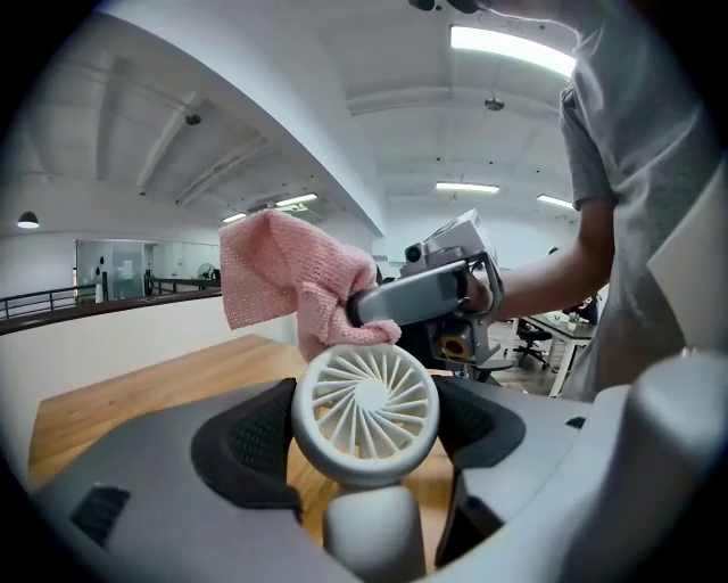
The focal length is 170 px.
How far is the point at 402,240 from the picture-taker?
14.385 ft

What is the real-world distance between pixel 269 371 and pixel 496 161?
453.2cm

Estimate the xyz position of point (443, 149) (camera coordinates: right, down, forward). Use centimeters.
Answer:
(150.8, -273.3, 246.4)

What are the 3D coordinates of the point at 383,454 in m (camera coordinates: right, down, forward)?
(0.011, 0.079, 0.066)

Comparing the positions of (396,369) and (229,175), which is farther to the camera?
(229,175)

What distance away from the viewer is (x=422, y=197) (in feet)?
13.39

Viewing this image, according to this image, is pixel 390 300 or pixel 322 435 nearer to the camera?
pixel 322 435

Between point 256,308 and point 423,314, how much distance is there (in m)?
0.11

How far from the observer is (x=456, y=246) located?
0.16m

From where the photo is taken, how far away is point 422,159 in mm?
2858

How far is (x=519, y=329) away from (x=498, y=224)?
3.06m

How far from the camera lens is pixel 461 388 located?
0.253ft

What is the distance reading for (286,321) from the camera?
116.6cm

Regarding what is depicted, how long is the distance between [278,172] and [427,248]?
179.96 inches

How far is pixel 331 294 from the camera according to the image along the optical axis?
0.09m

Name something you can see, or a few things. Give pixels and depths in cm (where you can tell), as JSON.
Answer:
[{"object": "small white fan", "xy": [367, 412], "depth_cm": 8.2}, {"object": "cloth", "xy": [290, 290]}]

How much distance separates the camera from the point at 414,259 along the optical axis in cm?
19.4

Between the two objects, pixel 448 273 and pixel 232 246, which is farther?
pixel 448 273
